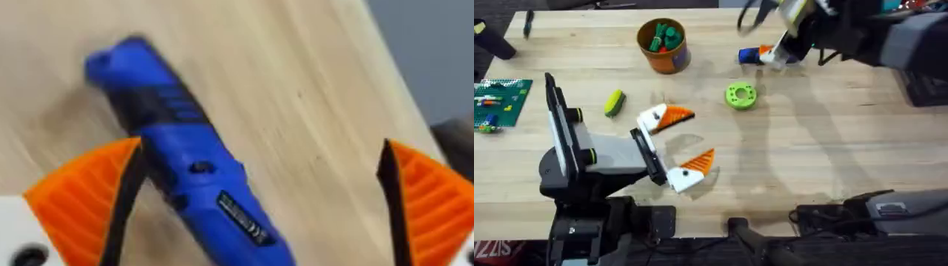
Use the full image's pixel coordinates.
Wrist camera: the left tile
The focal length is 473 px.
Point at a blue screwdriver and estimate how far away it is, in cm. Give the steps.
Pixel: (199, 215)
Edge pixels: (169, 203), (233, 158)
Size in pixels = √((233 − 169)² + (203 − 158)²) = 78 px
Actual size ≈ 5.1 cm
Distance from the camera = focal length × actual size ÷ size in pixels = 473 × 5.1 ÷ 78 = 30.9 cm
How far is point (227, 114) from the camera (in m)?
0.358
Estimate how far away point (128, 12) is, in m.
0.328
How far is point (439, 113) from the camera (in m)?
1.248
